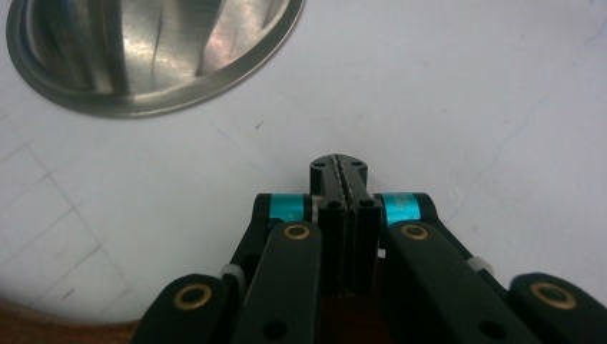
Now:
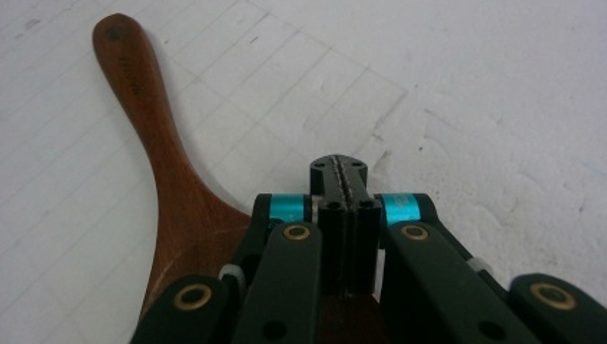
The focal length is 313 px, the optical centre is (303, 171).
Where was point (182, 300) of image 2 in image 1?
on the gripper
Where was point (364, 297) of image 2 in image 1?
on the gripper
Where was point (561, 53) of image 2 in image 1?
out of view
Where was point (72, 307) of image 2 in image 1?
out of view
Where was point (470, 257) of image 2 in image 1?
on the gripper
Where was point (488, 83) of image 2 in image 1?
out of view
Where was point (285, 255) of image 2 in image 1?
on the gripper
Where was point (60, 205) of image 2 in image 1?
out of view
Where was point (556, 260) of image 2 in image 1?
out of view
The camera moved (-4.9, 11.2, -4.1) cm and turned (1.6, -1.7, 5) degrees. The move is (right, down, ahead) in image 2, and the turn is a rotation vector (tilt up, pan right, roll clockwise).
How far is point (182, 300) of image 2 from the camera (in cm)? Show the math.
In image 1: it moves with the camera, so can't triangulate
Depth ≈ 5.4 cm
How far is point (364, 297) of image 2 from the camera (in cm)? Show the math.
In image 1: it moves with the camera, so can't triangulate
Depth ≈ 8.0 cm
